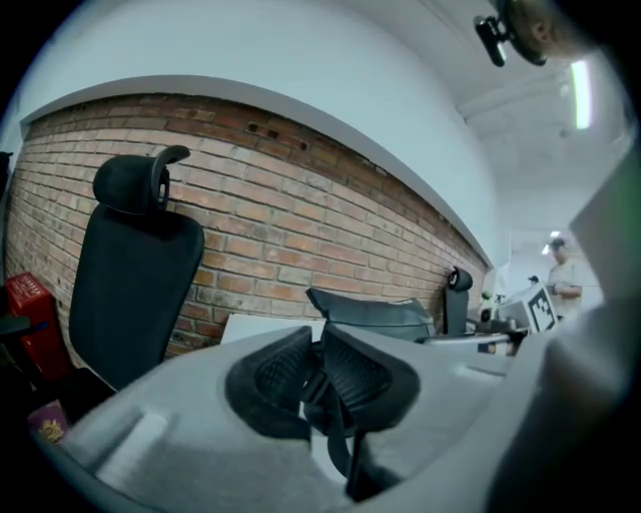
Q: I want the one farther from the camera, the surface at (352, 272) or the surface at (279, 208).
A: The surface at (352, 272)
Q: What distance is the surface at (199, 145) from the camera at?
A: 34.3 centimetres
Q: The surface at (437, 283) closer than the surface at (288, 142)?
A: No
